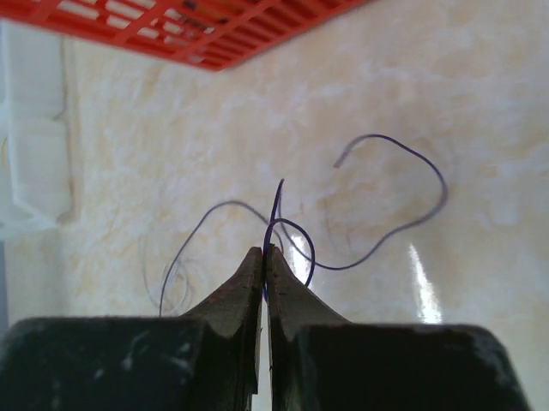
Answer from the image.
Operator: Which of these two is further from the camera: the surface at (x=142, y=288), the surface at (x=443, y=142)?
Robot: The surface at (x=142, y=288)
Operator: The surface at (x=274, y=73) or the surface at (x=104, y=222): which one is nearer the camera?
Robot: The surface at (x=274, y=73)
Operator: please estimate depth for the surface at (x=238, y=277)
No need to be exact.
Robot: 0.10 m
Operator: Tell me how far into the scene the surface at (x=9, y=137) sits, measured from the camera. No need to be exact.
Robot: 0.47 m
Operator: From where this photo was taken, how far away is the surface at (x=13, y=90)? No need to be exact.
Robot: 0.48 m
